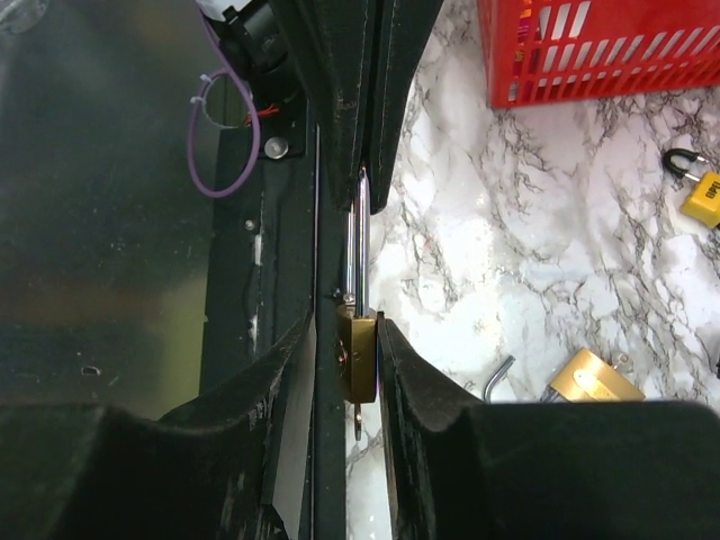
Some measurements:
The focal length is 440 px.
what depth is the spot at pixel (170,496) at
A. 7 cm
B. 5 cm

B. 5 cm

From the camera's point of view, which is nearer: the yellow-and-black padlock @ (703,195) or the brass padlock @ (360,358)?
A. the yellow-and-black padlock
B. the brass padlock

B. the brass padlock

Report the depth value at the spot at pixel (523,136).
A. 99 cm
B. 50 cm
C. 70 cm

B. 50 cm

